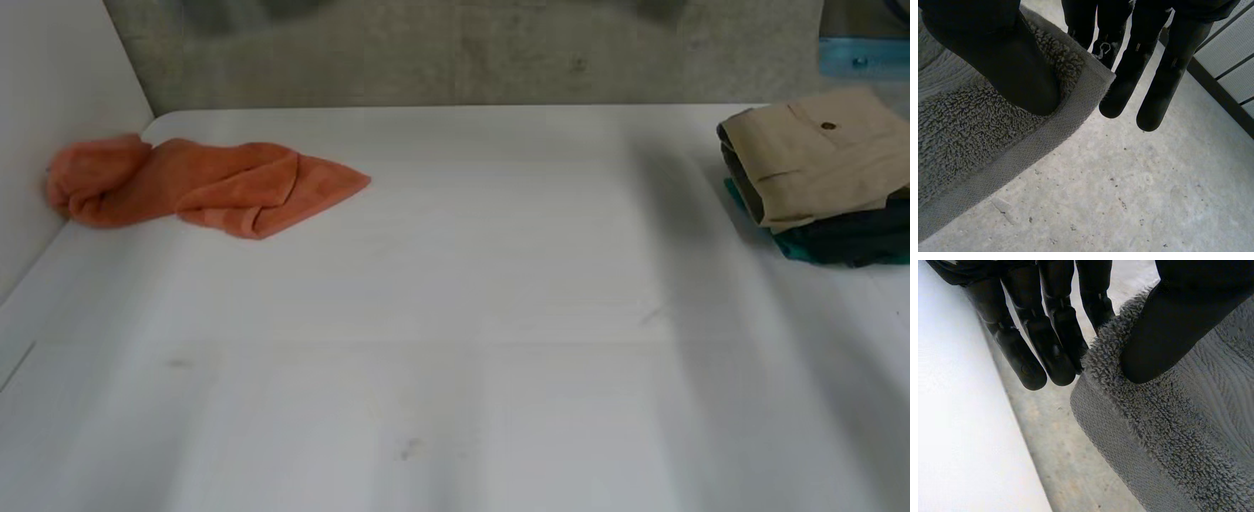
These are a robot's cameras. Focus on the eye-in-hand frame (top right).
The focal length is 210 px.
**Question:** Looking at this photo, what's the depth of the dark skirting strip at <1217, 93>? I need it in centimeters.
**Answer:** 167.0 cm or so.

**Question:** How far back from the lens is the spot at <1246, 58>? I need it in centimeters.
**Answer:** The depth is 146.9 cm.

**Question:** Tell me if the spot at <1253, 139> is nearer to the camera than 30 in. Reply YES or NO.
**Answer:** NO.

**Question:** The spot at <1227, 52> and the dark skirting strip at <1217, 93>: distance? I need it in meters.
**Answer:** About 0.323 m apart.

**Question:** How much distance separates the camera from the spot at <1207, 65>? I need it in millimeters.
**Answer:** It's roughly 1621 mm from the lens.

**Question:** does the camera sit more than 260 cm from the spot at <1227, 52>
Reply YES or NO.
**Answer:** NO.

